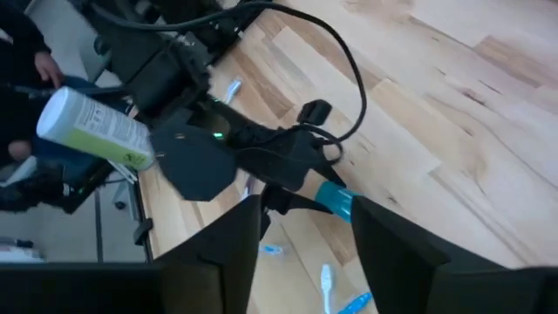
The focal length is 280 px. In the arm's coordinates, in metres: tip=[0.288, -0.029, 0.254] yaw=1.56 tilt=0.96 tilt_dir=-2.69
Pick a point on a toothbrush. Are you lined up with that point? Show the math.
Toothbrush: at (326, 267)
Where the gripper would land if lowered vertically: (418, 266)
Gap right in the image: about -0.105 m
Gap up in the image: about 0.003 m
Image right, in the arm's axes = (cos(yaw), sin(yaw)) = (cos(1.56), sin(1.56)) = (0.011, 1.000)
Image up, in the arm's axes = (-sin(yaw), cos(yaw)) = (-1.000, 0.011)
Move = gap right * image right + gap up * image up = -0.105 * (0.011, 1.000) + 0.003 * (-1.000, 0.011) = (-0.004, -0.105) m
Target = tip + move = (0.288, -0.029) + (-0.004, -0.105) = (0.284, -0.134) m
Distance to move = sqrt((-0.004)^2 + (-0.105)^2) = 0.105 m
Lined up (within 0.02 m)? 0.105 >= 0.02, so no
